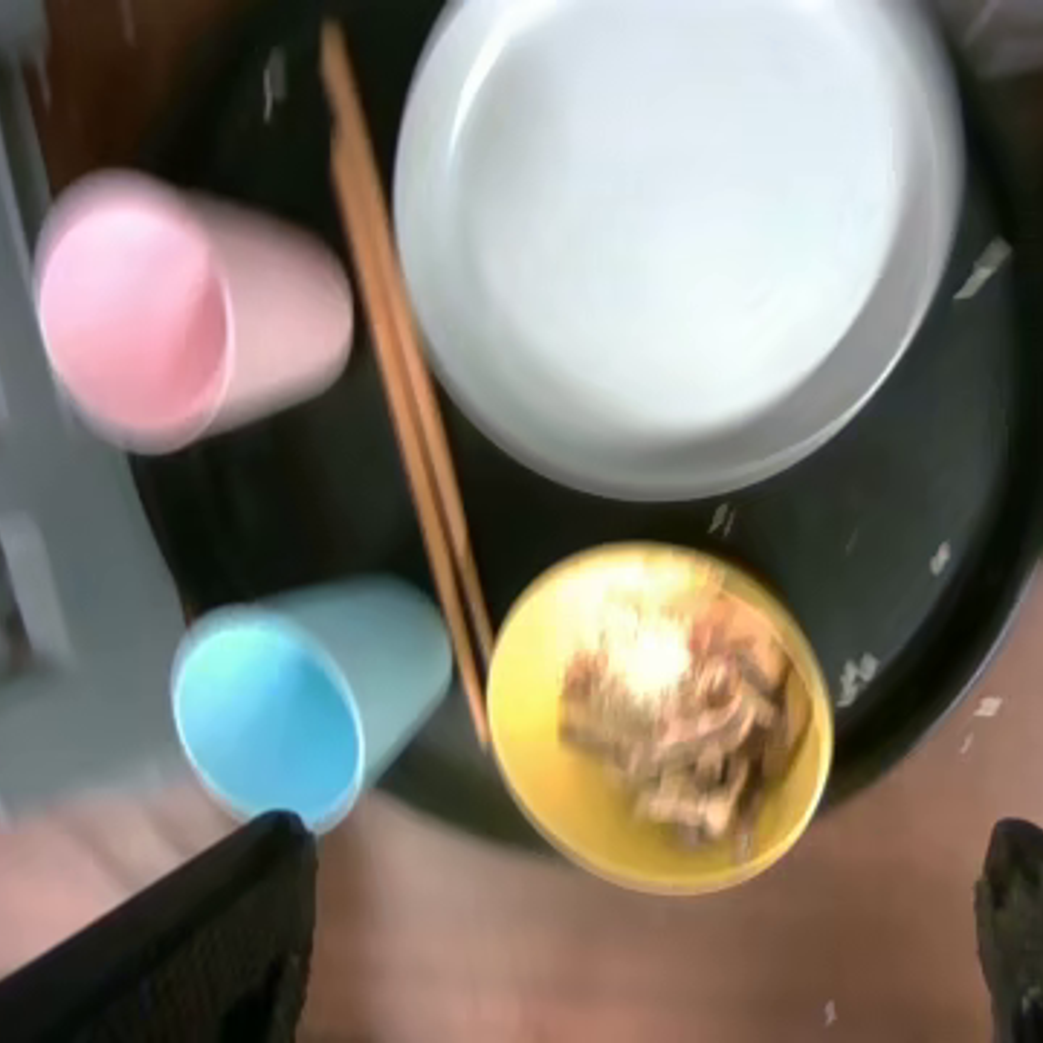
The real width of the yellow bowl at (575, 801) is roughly 11.9cm.
